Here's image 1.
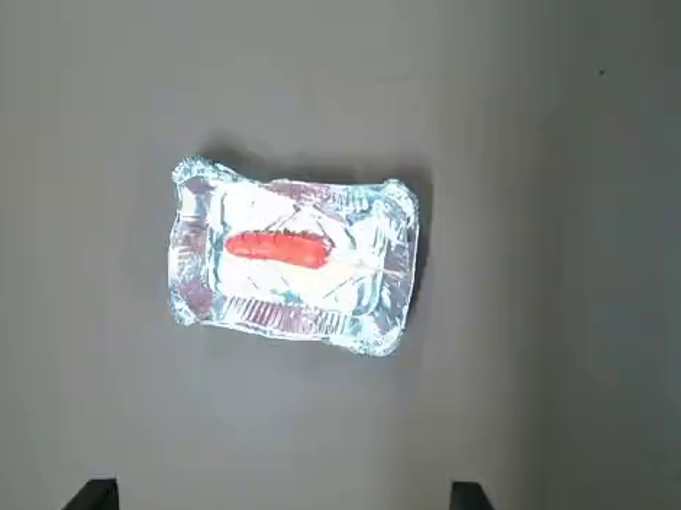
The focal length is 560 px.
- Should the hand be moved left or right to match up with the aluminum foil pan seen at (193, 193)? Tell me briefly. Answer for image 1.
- Left for the aluminum foil pan seen at (193, 193).
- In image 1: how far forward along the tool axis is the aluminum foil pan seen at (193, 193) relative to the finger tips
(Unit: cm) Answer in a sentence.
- I'd say 38.0 cm.
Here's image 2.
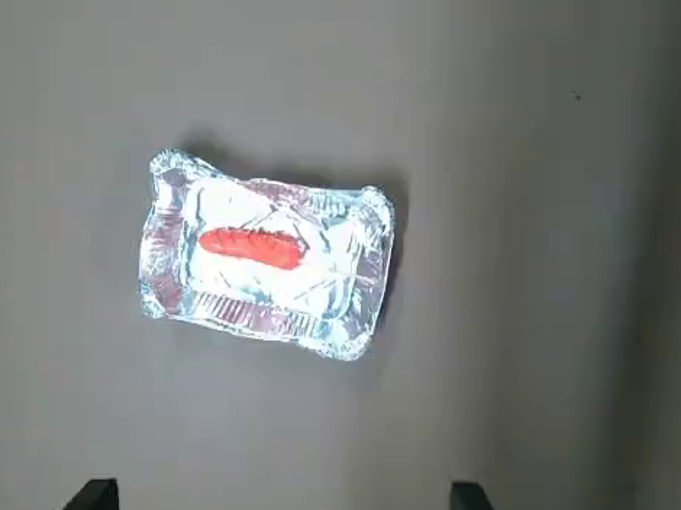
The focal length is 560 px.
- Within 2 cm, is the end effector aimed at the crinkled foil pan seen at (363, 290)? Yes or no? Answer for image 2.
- no
